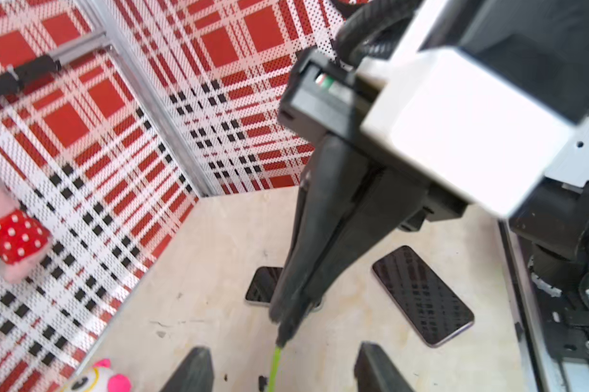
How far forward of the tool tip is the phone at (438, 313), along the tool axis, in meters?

0.242 m more.

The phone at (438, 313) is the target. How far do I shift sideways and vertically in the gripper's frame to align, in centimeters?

You'd move 20.5 cm right and 25.1 cm down.

